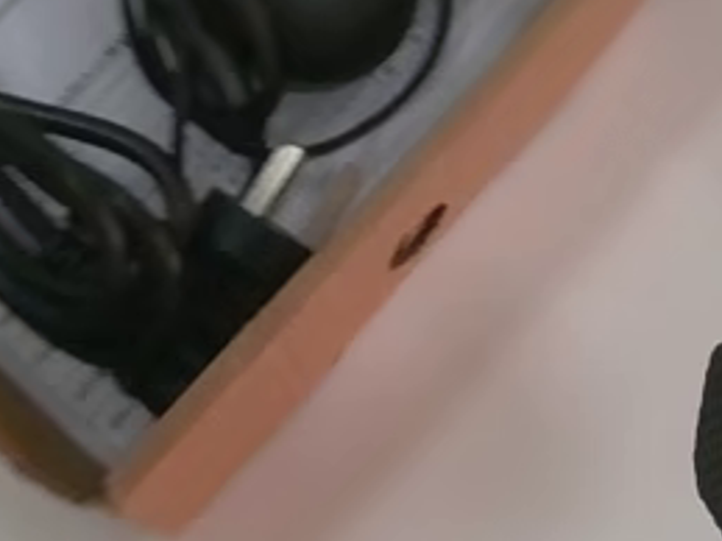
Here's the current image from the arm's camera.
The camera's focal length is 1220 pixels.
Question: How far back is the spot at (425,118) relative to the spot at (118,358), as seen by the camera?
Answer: 0.05 metres.

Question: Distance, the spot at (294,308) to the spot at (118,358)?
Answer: 0.05 metres.

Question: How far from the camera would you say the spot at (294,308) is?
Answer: 0.25 metres.

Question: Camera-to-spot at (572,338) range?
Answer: 0.30 metres.

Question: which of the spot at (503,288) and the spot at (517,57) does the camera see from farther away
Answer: The spot at (503,288).

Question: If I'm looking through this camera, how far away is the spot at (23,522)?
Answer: 0.30 metres.

